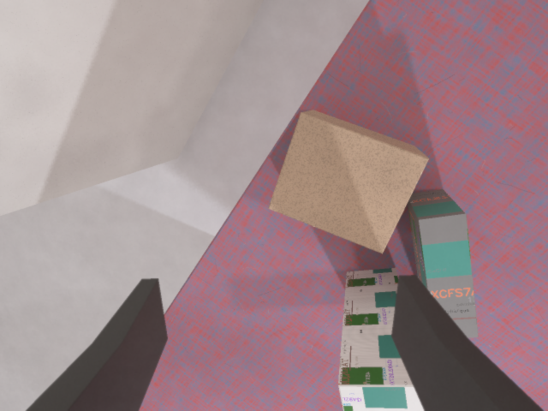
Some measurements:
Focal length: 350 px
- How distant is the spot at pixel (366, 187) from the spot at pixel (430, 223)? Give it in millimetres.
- roughly 49 mm
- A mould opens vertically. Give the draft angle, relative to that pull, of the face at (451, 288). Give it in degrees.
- roughly 90 deg
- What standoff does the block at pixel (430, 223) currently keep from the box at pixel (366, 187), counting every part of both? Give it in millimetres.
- roughly 12 mm
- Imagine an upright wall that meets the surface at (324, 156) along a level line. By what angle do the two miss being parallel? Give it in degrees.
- roughly 90 deg
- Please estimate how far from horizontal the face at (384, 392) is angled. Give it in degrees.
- roughly 0 deg
